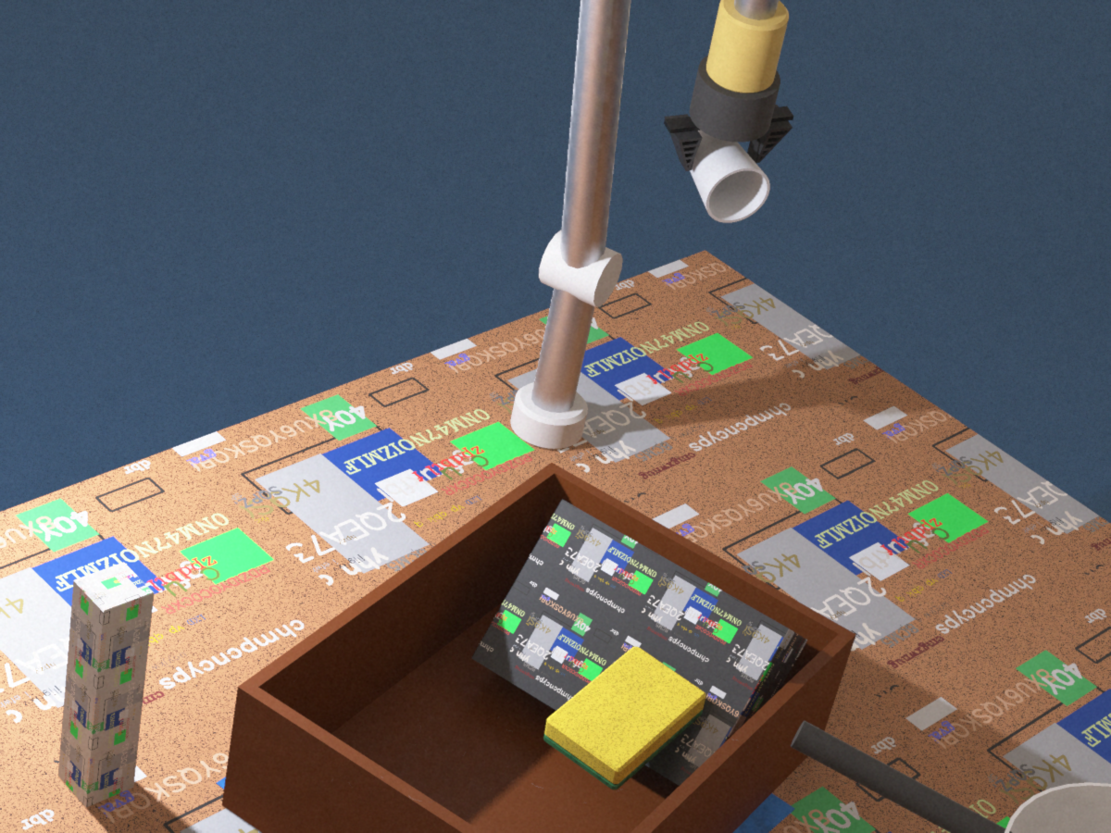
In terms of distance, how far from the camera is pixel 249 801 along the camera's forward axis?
69.83 inches

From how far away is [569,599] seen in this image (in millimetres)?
1899

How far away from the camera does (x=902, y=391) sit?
2.430 m

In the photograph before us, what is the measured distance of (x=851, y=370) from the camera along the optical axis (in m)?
2.446

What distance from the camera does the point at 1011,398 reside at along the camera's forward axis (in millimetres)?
3860

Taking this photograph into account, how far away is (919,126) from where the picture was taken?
459.6cm

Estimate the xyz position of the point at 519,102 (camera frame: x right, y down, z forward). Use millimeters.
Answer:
(-65, -575, 4387)

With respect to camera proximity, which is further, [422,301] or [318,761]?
[422,301]

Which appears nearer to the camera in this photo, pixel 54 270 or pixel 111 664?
pixel 111 664

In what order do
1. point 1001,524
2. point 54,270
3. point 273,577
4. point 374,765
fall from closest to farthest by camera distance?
point 374,765
point 273,577
point 1001,524
point 54,270

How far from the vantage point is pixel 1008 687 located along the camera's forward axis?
207.5 centimetres

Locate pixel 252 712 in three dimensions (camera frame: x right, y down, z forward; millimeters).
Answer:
(-219, 213, 1729)

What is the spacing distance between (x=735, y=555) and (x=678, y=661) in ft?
1.030

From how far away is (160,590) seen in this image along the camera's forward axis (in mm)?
1982

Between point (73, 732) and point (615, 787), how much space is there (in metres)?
0.399

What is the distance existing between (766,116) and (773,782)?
0.721 metres

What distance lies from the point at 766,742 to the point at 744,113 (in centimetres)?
72.4

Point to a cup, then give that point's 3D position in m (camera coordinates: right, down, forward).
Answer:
[728, 180], at (0.174, -0.239, 2.419)
